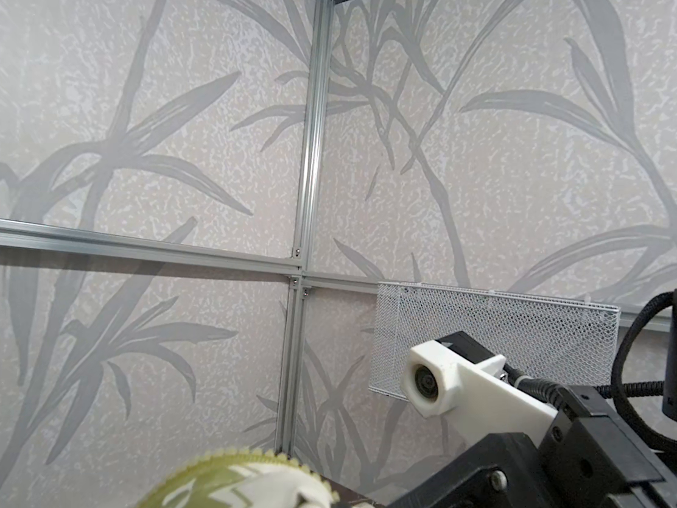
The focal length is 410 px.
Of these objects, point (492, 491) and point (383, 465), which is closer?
point (492, 491)

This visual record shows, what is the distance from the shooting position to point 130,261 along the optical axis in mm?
636

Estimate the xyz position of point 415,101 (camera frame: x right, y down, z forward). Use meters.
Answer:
(0.150, -0.274, 0.832)

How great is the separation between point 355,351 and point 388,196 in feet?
1.00

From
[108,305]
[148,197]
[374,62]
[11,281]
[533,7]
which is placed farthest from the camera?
[374,62]

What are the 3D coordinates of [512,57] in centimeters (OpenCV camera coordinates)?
(29.6, -31.0, 73.6)

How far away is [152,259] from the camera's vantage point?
629mm

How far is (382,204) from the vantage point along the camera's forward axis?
33.58 inches

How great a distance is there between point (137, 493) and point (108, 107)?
57.0 centimetres

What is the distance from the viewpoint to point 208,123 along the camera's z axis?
0.75m

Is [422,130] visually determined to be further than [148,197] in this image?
Yes

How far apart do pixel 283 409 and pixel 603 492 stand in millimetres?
846

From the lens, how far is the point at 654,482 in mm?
132

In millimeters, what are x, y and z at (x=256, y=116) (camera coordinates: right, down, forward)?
(-163, -250, 834)

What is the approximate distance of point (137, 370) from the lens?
0.65 meters

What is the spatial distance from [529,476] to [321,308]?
76.0 centimetres

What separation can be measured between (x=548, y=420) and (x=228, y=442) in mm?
753

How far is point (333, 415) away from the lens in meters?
0.86

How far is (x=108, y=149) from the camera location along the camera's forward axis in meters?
0.60

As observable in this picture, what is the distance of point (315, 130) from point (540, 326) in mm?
599

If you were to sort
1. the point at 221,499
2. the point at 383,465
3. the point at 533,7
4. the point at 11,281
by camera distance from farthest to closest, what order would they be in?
the point at 383,465 > the point at 533,7 > the point at 11,281 > the point at 221,499

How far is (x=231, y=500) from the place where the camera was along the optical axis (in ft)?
0.26

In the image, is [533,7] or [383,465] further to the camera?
[383,465]
